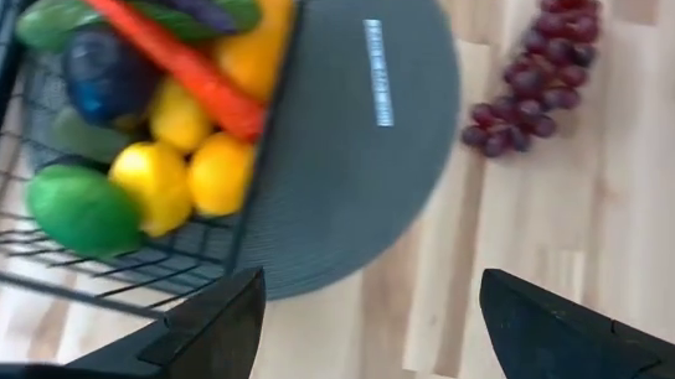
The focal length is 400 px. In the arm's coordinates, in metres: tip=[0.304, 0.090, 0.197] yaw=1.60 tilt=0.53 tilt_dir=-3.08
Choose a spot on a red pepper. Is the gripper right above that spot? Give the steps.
Red pepper: pixel (181, 67)
Where the gripper would land: (364, 289)
Error right in the image: about -0.122 m
Error up in the image: about 0.146 m
Image right, in the arm's axes = (cos(yaw), sin(yaw)) = (cos(1.60), sin(1.60)) = (-0.029, 1.000)
Image up, in the arm's axes = (-sin(yaw), cos(yaw)) = (-1.000, -0.029)
Move = error right * image right + error up * image up = -0.122 * (-0.029, 1.000) + 0.146 * (-1.000, -0.029) = (-0.142, -0.126) m
Target = tip + move = (0.304, 0.090) + (-0.142, -0.126) = (0.162, -0.036) m
Length of the move = sqrt((-0.142)^2 + (-0.126)^2) = 0.190 m
Lined up (within 0.02 m)? 0.190 >= 0.02, so no
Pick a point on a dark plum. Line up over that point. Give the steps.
Dark plum: pixel (103, 77)
Where the gripper would land: (364, 289)
Error right in the image: about -0.160 m
Error up in the image: about 0.128 m
Image right, in the arm's axes = (cos(yaw), sin(yaw)) = (cos(1.60), sin(1.60)) = (-0.029, 1.000)
Image up, in the arm's axes = (-sin(yaw), cos(yaw)) = (-1.000, -0.029)
Move = error right * image right + error up * image up = -0.160 * (-0.029, 1.000) + 0.128 * (-1.000, -0.029) = (-0.123, -0.164) m
Target = tip + move = (0.304, 0.090) + (-0.123, -0.164) = (0.181, -0.074) m
Length of the move = sqrt((-0.123)^2 + (-0.164)^2) = 0.205 m
Lined up already (within 0.02 m)? 0.205 >= 0.02, so no
